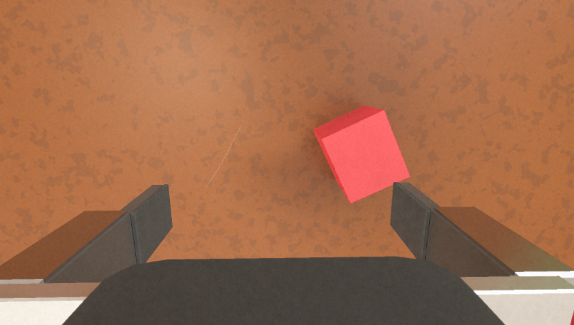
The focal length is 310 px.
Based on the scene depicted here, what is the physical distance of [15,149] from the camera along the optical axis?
258 millimetres

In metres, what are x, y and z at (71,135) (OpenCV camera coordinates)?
(-0.177, -0.023, 0.257)

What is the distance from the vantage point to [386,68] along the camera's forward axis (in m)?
0.251

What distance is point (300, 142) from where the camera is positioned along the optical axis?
264mm

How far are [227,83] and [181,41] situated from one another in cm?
4.6

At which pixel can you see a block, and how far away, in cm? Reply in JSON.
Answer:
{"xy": [362, 152], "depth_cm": 21.5}

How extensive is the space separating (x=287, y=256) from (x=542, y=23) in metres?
0.285

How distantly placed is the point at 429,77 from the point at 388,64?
36 mm

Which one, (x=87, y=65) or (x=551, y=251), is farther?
(x=551, y=251)

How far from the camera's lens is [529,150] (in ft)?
0.889

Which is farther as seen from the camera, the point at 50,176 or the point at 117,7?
the point at 50,176

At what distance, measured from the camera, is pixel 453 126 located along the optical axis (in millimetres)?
264

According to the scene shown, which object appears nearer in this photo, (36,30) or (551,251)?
(36,30)

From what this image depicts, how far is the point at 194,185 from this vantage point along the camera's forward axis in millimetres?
270

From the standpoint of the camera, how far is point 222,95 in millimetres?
253

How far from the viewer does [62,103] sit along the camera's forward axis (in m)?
0.251

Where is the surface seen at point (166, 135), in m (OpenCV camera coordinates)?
(-0.100, -0.023, 0.259)
